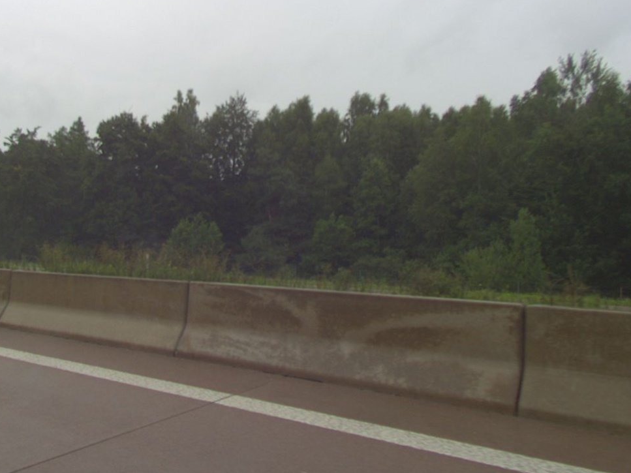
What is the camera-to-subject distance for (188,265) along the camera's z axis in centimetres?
889

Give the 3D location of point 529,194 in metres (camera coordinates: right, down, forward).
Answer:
(15.60, -3.07, 52.63)

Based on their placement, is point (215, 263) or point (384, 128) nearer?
point (215, 263)

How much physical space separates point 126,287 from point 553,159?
4891 centimetres

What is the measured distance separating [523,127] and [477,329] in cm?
6288

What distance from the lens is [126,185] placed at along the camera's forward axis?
72563 millimetres

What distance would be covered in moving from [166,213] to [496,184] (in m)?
35.7

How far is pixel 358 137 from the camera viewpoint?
7749 cm

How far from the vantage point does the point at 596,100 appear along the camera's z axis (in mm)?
56991

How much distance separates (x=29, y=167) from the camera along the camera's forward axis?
74126mm

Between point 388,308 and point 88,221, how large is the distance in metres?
72.4

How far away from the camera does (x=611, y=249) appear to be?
52.0m

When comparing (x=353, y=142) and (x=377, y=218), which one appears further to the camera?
(x=353, y=142)

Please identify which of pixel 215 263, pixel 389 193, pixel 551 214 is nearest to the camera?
pixel 215 263

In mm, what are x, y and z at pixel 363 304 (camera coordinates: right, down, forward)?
(414, 598, 6150)

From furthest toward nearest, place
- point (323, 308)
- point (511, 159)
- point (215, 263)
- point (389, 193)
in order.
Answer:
point (389, 193), point (511, 159), point (215, 263), point (323, 308)

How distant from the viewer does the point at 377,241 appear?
71.3 metres

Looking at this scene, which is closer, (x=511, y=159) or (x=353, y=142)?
(x=511, y=159)

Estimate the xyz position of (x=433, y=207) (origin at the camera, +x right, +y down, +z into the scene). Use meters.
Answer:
(10.30, -2.57, 61.64)

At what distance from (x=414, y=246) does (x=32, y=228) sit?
42.3m

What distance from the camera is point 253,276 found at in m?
7.81

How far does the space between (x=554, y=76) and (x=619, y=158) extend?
1857 centimetres

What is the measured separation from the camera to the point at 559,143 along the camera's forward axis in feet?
170
